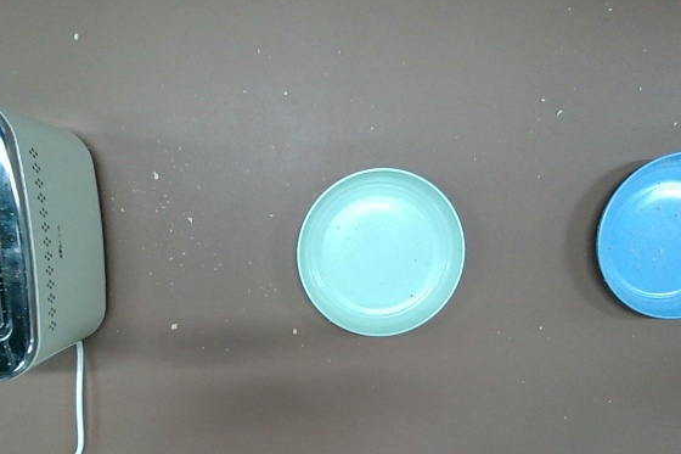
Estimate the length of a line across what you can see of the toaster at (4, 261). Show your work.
Physical span ≈ 23.4 cm
Opposite edges: (4, 108), (4, 380)
Apparent span = 380 - 108 = 272 px
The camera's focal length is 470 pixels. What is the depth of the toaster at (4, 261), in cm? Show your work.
Depth = focal length * physical span / apparent span = 470 * 23.4 / 272 = 40.4 cm
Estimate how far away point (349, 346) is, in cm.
59.7
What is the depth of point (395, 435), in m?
0.617
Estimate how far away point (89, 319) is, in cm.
53.4
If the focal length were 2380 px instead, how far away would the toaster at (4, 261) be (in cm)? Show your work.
Depth = focal length * physical span / apparent span = 2380 * 23.4 / 272 = 204.8 cm
